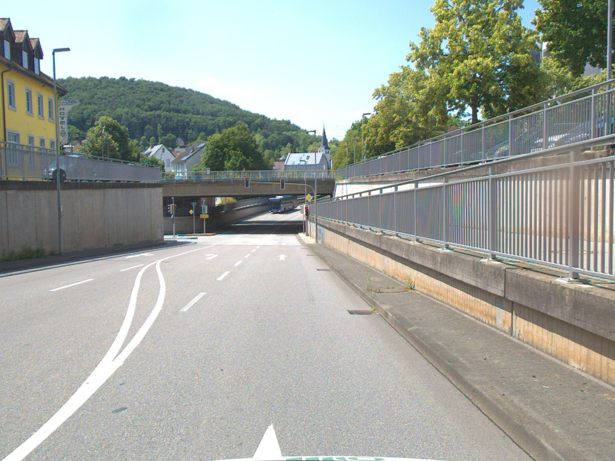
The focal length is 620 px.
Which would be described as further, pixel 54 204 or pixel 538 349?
pixel 54 204

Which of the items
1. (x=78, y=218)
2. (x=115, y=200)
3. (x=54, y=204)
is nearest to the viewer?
(x=54, y=204)

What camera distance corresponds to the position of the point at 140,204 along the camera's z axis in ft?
140

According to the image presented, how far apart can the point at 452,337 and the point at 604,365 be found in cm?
230

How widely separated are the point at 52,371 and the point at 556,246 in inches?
215

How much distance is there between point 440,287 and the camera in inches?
443

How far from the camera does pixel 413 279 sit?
13.3 meters

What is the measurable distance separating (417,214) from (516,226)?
221 inches

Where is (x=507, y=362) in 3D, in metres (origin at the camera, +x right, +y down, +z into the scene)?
(2.01, 1.26, 6.27)

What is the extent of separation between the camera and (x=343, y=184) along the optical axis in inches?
2613

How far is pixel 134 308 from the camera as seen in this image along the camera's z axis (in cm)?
1120

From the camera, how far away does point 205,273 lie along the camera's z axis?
61.5ft

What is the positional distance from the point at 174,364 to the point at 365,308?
5.23m

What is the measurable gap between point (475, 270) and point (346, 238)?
19333 millimetres

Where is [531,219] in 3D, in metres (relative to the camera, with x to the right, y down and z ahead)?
(2.63, -0.12, 7.32)

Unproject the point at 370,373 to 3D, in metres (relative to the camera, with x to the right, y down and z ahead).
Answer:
(0.65, 1.42, 6.49)

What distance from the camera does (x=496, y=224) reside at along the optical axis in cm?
850

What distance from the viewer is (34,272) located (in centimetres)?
1886

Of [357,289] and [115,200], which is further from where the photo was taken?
[115,200]

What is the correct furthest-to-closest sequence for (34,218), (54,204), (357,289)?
1. (54,204)
2. (34,218)
3. (357,289)

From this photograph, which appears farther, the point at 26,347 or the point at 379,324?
the point at 379,324

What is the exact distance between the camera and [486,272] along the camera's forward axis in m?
8.44

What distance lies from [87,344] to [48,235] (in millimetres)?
19656
